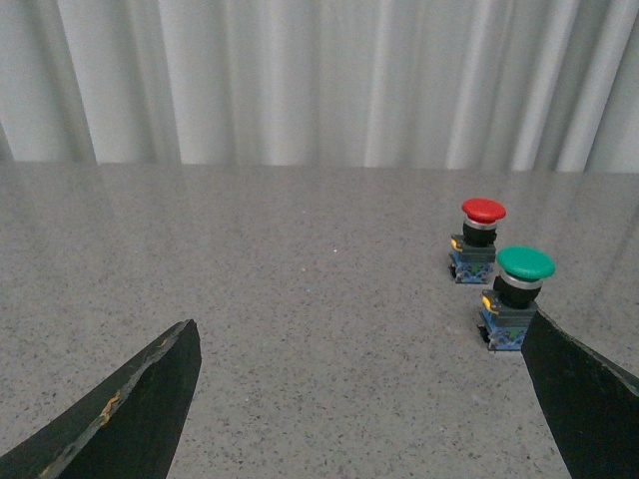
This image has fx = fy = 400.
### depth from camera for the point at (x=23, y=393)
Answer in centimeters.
Estimated at 27 cm.

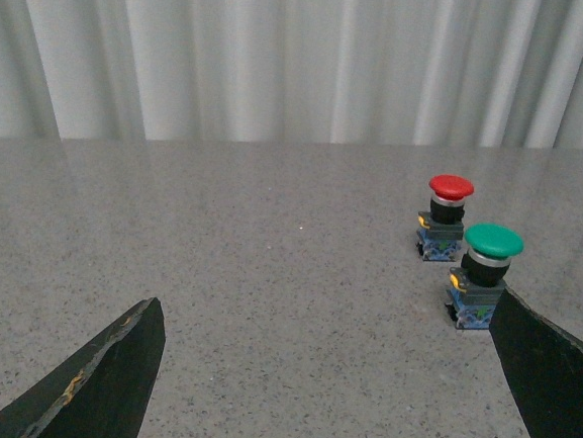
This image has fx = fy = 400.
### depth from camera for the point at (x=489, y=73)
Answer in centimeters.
Estimated at 66 cm.

